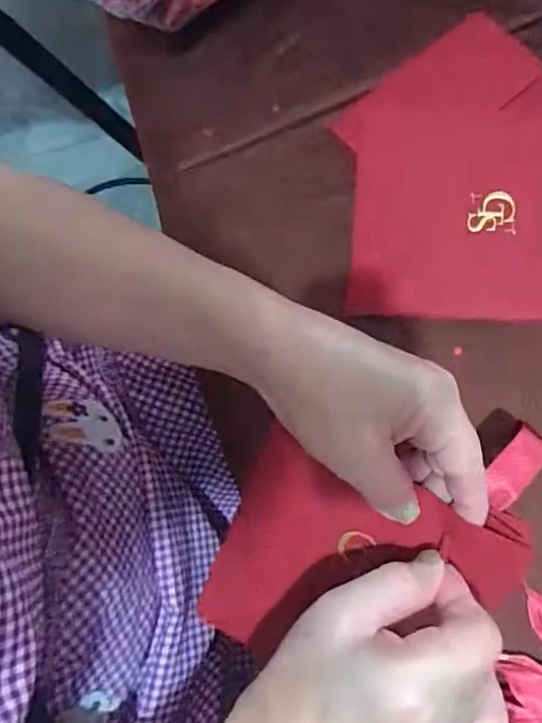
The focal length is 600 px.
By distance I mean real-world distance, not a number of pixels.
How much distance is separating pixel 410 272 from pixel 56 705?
0.32 m

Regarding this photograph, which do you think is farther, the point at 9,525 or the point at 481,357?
the point at 481,357

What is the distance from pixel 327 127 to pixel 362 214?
0.07 meters

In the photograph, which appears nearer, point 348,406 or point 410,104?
point 348,406

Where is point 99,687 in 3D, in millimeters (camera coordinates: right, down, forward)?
(-94, 193, 387)

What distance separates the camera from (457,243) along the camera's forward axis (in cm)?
36.8

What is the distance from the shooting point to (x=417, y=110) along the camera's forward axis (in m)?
0.39

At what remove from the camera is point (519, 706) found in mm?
314

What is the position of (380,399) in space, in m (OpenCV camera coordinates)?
(0.048, 0.015, 0.243)

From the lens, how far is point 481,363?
0.36 meters

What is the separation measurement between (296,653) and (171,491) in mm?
217

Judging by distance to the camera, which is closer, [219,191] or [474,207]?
[474,207]

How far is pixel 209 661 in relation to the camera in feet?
1.43

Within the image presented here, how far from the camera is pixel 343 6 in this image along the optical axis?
16.65 inches

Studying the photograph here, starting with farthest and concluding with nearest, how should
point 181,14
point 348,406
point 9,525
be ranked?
point 181,14
point 9,525
point 348,406

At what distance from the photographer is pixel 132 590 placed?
0.40 metres

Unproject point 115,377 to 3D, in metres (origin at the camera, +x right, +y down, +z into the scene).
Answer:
(-0.101, 0.010, 0.459)

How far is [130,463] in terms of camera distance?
430 millimetres

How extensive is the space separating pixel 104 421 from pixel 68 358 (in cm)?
5.9

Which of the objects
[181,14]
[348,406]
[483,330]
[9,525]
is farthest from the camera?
[181,14]

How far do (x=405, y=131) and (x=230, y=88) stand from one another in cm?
12.8

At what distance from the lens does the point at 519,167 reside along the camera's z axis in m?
0.37
